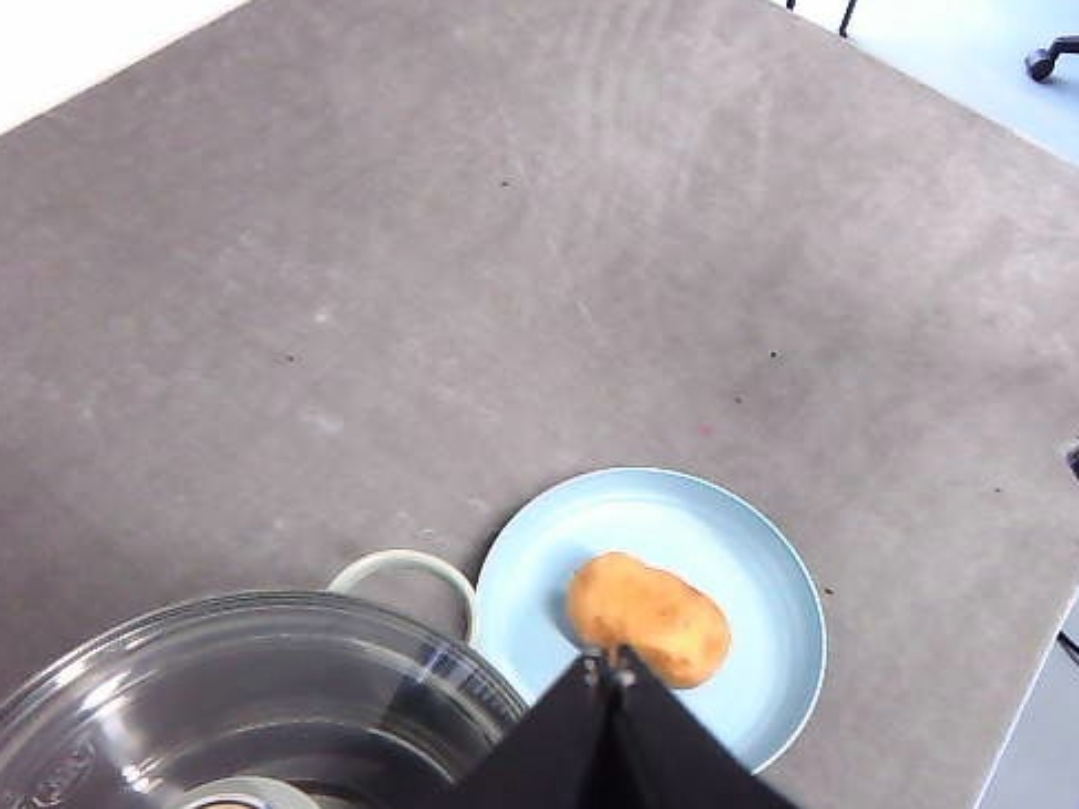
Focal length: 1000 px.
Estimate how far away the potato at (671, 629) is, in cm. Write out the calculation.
Real size ~ 9.4 cm
Edge pixels: (572, 580), (725, 656)
Size in pixels = sqrt((725 - 572)**2 + (656 - 580)**2) = 171 px
Depth = focal length * real size / size in pixels = 1000 * 9.4 / 171 = 55.0 cm
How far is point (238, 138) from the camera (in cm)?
75.8
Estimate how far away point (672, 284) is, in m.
0.737
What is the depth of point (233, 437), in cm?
61.6
